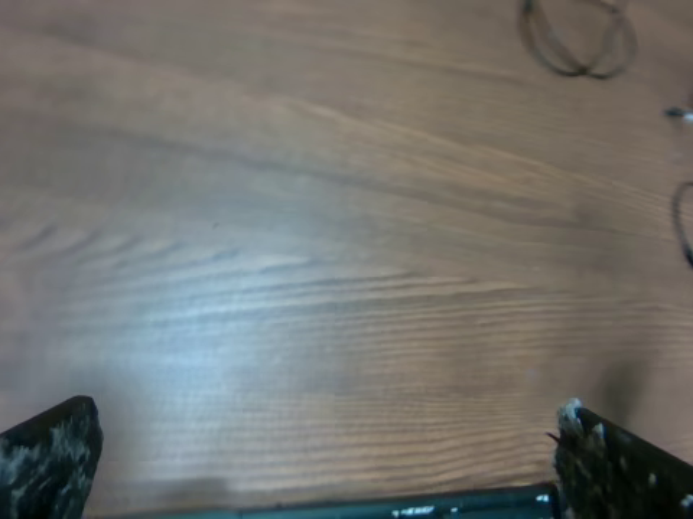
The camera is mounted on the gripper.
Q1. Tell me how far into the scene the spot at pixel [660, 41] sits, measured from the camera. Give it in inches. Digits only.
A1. 31.4

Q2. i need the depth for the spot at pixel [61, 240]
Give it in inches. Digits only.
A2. 13.6

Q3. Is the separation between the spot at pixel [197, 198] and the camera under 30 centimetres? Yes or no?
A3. no

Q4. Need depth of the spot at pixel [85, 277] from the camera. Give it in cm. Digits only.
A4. 34.7

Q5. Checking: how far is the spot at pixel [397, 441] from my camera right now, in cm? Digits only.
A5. 41.9

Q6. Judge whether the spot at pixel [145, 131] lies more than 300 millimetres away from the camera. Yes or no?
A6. yes

